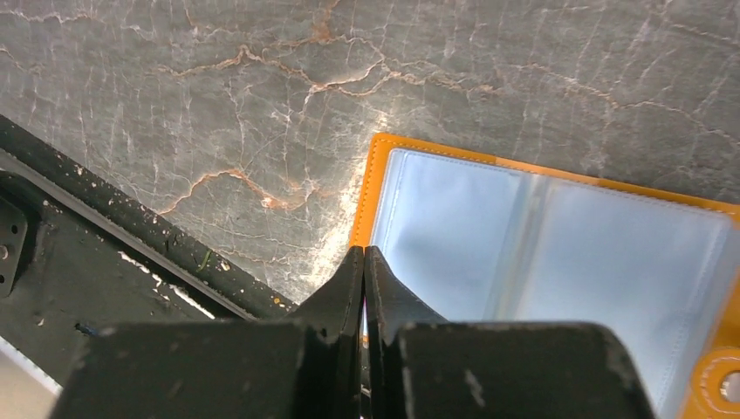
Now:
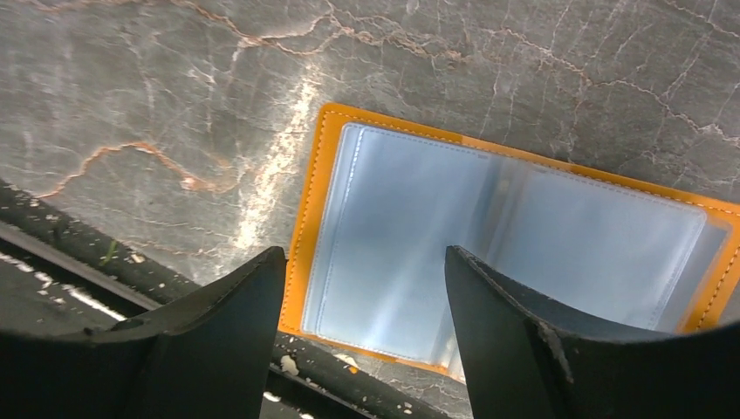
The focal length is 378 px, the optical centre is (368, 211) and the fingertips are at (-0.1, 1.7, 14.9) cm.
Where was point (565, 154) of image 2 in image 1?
[596, 171]
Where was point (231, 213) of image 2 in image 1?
[299, 227]
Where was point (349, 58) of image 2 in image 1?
[397, 96]
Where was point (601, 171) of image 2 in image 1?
[631, 185]
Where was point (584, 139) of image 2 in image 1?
[614, 157]
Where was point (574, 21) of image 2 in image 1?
[596, 52]
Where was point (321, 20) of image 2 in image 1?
[374, 67]
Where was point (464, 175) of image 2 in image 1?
[497, 190]
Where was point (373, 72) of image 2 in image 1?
[416, 107]
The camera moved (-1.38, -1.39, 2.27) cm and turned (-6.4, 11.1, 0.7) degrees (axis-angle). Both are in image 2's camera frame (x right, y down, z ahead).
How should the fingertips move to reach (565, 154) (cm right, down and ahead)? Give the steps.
In image 1: (596, 171)
Lens distortion: small
With the camera's turn undone = (596, 171) rotated by (6.4, -11.1, -0.7) degrees = (508, 131)
Disparity in x = 508 - 565 = -57 px
Pixels from centre = 508 - 368 = 140 px
Depth = (focal length * move right - pixels from centre * move ahead) / disparity = (378 * (-1.38) - 140 * 2.27) / (-57) = (-521.64 - 317.8) / (-57) = -839.44 / (-57) = 14.7 cm
Right of the camera = (x - centre x) * depth / focal length = (565 - 368) * 14.7 / 378 = 7.7 cm
Down from the camera = (y - centre y) * depth / focal length = (154 - 211) * 14.7 / 378 = -2.2 cm
Offset = (right, down, depth) - fingertips = (7.7, -2.2, 14.7) - (-0.1, 1.7, 14.9) = (7.8, -3.9, -0.2) cm
Would the fingertips close on that exact spot? no
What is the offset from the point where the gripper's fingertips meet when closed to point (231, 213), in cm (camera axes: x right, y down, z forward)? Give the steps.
In image 1: (299, 227)
Lens distortion: small
With the camera's turn undone = (299, 227) rotated by (6.4, -11.1, -0.7) degrees = (219, 186)
Disparity in y = 186 - 213 = -27 px
Pixels from centre = 186 - 211 = -25 px
Depth = (focal length * move down - pixels from centre * move ahead) / disparity = (378 * (-1.39) - (-25) * 2.27) / (-27) = (-525.42 - (-56.75)) / (-27) = -468.67 / (-27) = 17.4 cm
Right of the camera = (x - centre x) * depth / focal length = (231 - 368) * 17.4 / 378 = -6.3 cm
Down from the camera = (y - centre y) * depth / focal length = (213 - 211) * 17.4 / 378 = 0.1 cm
Offset = (right, down, depth) - fingertips = (-6.3, 0.1, 17.4) - (-0.1, 1.7, 14.9) = (-6.2, -1.6, 2.5) cm
Would the fingertips close on that exact spot? no
